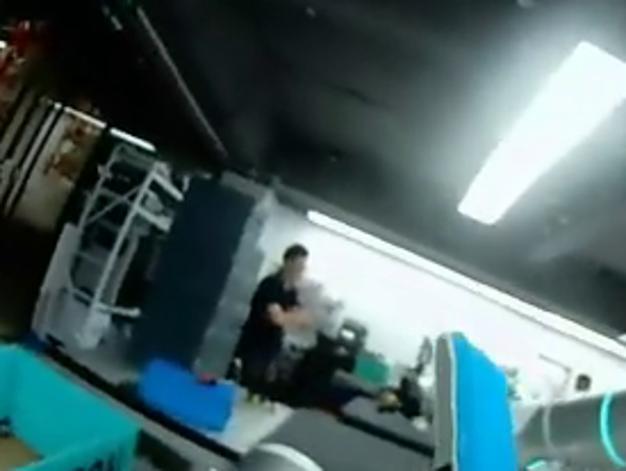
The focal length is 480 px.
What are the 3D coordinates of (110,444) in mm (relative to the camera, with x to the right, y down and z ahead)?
(-318, 276, 613)

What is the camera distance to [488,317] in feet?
15.829

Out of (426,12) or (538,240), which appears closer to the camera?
(426,12)

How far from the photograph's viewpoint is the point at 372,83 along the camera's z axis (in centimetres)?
327.0

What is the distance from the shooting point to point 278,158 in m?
5.129

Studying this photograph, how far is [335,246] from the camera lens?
5352 mm

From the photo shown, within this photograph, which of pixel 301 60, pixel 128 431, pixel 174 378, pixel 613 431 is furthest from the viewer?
pixel 301 60

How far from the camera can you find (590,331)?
4.339 meters

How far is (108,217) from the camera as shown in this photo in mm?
4155

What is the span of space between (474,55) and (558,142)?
89.2 centimetres

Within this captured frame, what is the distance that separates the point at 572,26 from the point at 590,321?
11.227 ft

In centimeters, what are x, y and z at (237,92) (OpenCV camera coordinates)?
(-75.1, -129.0, 426.6)

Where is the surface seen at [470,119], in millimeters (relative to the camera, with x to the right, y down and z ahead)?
(1004, -793, 3039)

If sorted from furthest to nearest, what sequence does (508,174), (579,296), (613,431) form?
(579,296)
(508,174)
(613,431)

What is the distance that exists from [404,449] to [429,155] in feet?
7.560

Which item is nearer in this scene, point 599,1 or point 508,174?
point 599,1

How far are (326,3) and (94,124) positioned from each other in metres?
2.697

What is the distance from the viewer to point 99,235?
4.115 metres

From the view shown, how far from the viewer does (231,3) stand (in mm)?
3146

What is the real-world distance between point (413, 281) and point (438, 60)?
2.900 metres

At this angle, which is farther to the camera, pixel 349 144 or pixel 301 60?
pixel 349 144

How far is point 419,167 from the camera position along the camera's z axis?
4.021 meters

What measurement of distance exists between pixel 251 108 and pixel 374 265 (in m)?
2.140
